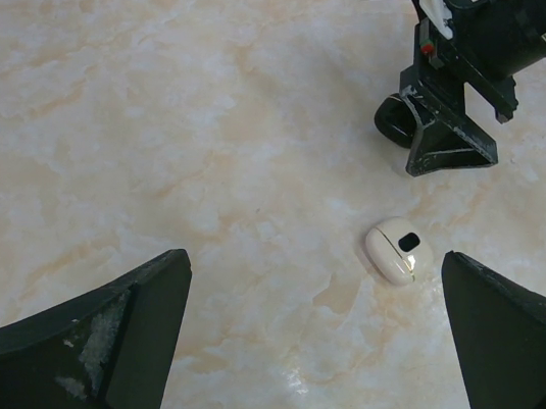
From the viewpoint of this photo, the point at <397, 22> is 0.454 m away.
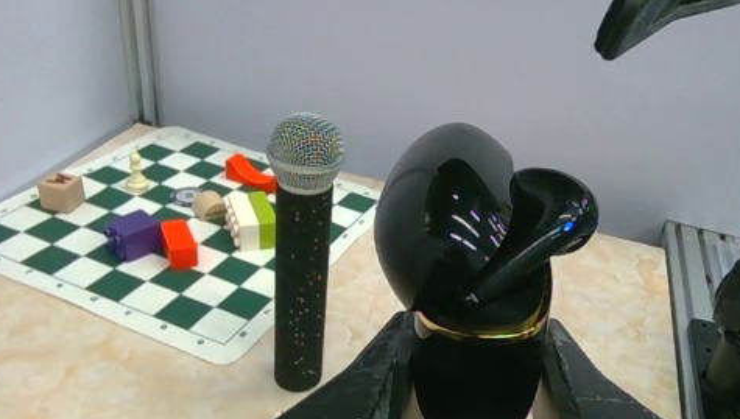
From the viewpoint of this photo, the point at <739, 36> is 0.707 m away.
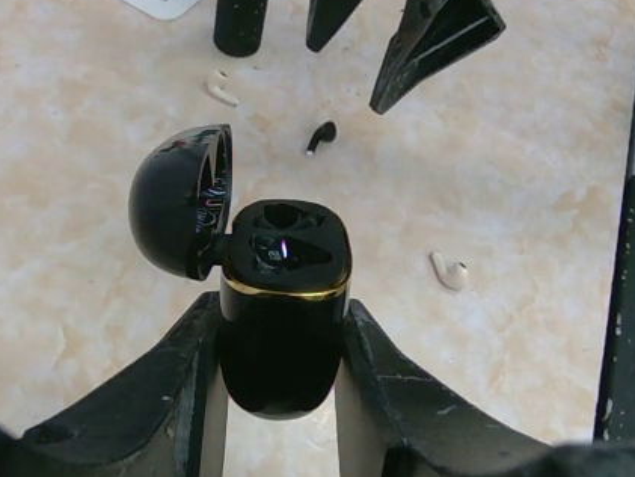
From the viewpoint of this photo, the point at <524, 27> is 0.613 m away.
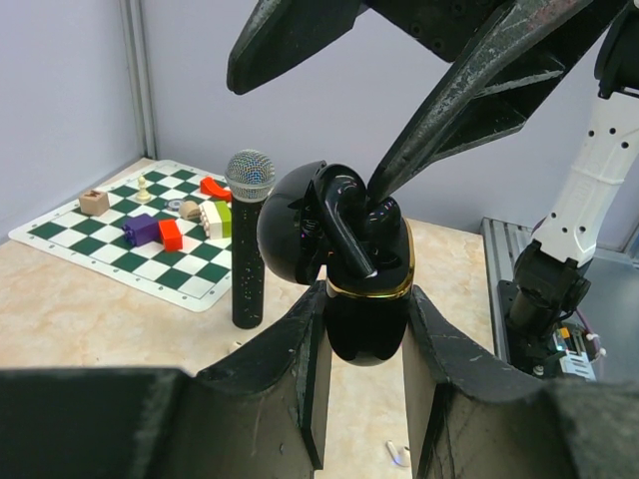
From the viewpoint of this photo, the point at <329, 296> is 0.128 m away.
